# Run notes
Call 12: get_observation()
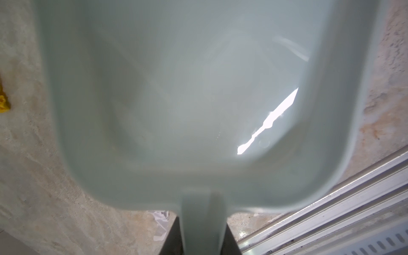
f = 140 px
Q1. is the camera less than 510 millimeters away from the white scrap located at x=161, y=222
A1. Yes

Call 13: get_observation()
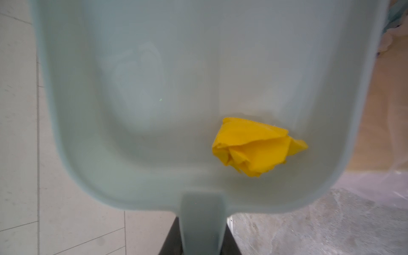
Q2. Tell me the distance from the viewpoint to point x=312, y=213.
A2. About 306 millimeters

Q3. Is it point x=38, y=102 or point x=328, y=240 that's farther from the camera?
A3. Point x=328, y=240

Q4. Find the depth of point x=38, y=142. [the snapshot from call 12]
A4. About 221 millimeters

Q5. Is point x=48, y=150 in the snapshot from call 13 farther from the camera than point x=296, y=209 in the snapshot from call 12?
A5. Yes

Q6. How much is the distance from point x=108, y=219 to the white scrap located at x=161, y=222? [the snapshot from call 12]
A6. About 103 millimeters

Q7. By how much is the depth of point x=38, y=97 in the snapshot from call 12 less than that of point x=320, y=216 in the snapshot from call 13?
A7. 101 millimeters

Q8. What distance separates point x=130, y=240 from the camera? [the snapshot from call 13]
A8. About 316 millimeters

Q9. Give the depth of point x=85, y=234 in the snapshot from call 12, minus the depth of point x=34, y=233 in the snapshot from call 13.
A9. 58 millimeters

